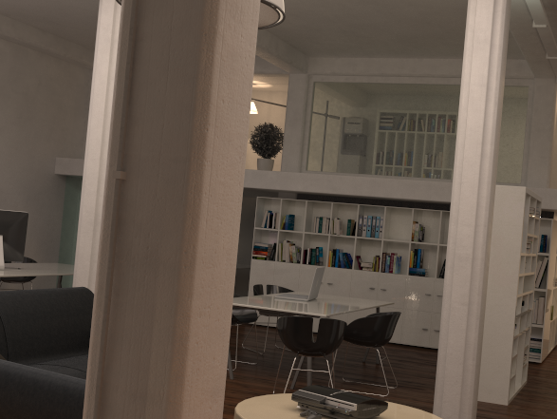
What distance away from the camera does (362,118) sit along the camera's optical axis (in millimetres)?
16291

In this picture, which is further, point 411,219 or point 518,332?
point 411,219

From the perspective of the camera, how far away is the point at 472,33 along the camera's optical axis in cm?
900

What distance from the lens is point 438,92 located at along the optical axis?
51.6 ft

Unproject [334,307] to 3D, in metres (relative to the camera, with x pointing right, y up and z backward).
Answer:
(0.74, -1.29, -11.09)

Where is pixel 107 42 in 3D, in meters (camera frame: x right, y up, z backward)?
(-2.15, 2.11, -10.75)

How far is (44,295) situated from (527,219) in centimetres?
614

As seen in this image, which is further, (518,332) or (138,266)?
(518,332)

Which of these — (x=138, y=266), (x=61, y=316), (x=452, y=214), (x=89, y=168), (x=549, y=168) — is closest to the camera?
(x=138, y=266)

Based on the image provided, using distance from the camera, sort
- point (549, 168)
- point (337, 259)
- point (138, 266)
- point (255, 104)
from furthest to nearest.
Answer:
point (255, 104), point (337, 259), point (549, 168), point (138, 266)

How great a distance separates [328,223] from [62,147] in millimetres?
6090

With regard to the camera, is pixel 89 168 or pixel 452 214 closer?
pixel 452 214

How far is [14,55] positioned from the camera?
1642 centimetres

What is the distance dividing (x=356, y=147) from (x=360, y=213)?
1.44 metres

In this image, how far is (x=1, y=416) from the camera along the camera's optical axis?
162 inches

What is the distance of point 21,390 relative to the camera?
407 cm

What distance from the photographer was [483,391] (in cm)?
1036

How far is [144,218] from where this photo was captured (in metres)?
3.06

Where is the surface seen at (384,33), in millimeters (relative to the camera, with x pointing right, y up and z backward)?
(1787, 2948, -14084)

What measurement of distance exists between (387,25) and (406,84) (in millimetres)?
2634

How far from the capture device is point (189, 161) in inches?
118

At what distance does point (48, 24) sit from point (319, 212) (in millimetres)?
6175

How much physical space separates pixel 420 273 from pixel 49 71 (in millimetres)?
8554
